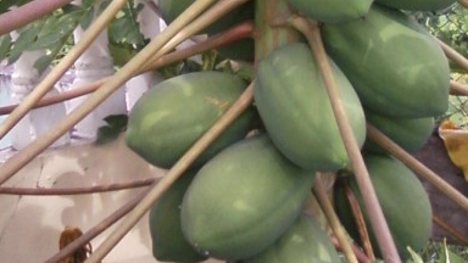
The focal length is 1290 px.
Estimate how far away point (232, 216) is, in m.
1.61
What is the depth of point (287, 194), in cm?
166.2
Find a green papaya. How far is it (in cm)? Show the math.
Location: (244, 200)
Edge pixels: (190, 242), (291, 162)
Apparent size = sqrt((291 - 190)**2 + (242 - 162)**2) = 129 px
Actual size ~ 16.5 cm
Depth = focal length * actual size / apparent size = 1290 * 16.5 / 129 = 165.0 cm
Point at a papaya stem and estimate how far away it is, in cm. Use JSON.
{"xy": [109, 242], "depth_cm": 169.0}
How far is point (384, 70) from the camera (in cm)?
169.4
